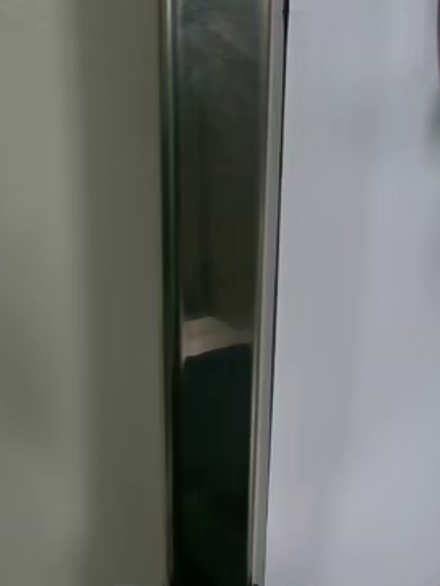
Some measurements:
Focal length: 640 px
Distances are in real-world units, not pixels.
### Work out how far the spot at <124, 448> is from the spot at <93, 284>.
3.4 cm.

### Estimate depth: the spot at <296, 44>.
10.8 cm.

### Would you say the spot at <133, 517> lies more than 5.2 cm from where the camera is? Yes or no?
Yes.

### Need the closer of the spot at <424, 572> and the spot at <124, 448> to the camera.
The spot at <124, 448>.

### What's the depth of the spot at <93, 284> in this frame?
11.3 cm.

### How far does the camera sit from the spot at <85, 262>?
11.2 cm.

